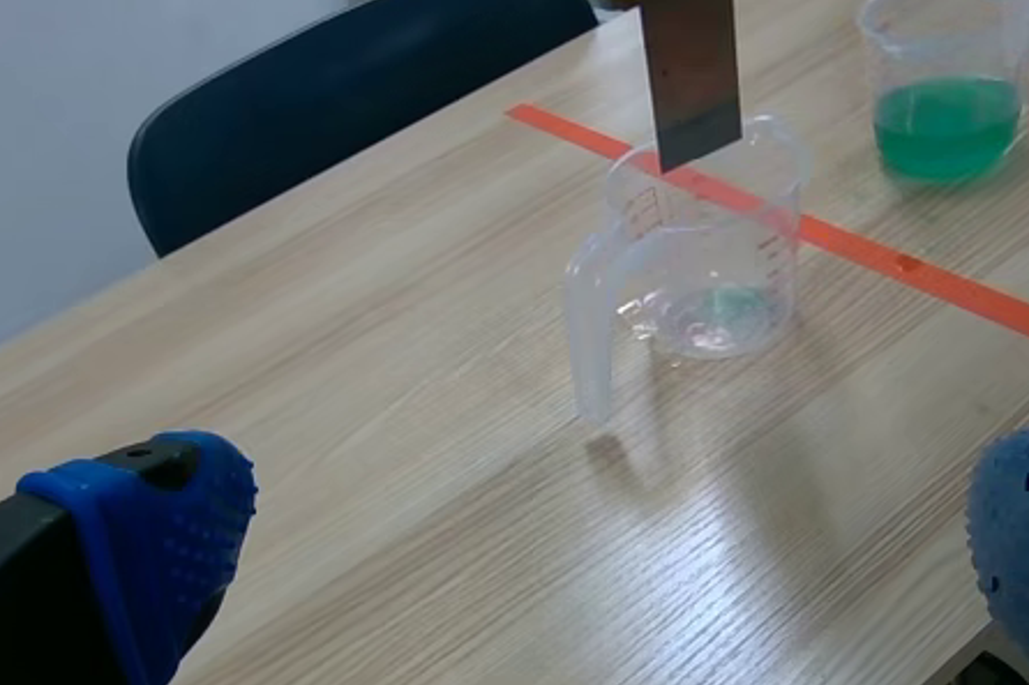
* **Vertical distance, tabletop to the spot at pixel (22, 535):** 247 millimeters
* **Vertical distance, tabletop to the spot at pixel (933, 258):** 0 millimeters
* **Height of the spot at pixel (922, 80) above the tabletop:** 60 millimeters
